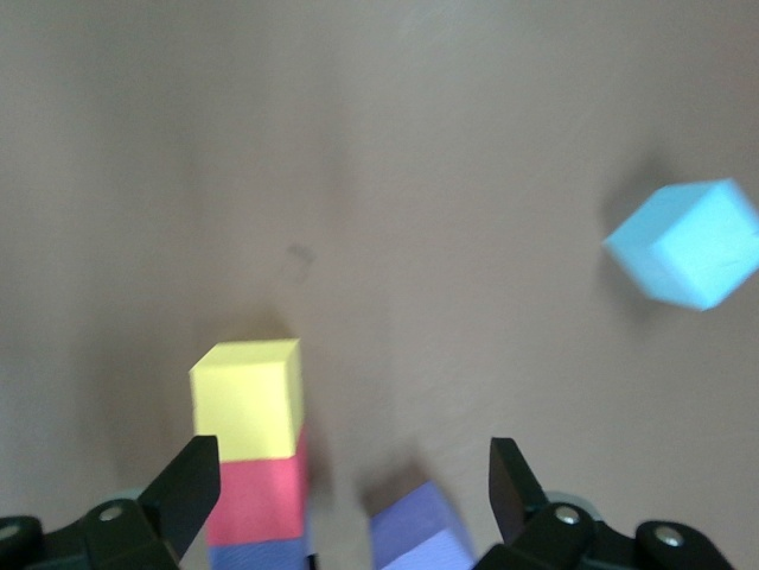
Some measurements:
Slicing the image top to bottom at a point between the yellow block located at [246, 382] and the light blue cube located at [689, 244], would the light blue cube located at [689, 244] be in the right or left half?
right
If the gripper swept sideways toward the yellow block located at [246, 382], which of its sides, left or right, would the gripper reach first, as seen from the camera?
right
If the light blue cube located at [689, 244] is the target, is a leftward correction in the camera view the wrong move?
yes
If a horizontal line sweeps down the photo from its top edge, which would it touch first, the light blue cube located at [689, 244] or the yellow block located at [246, 382]?
the light blue cube
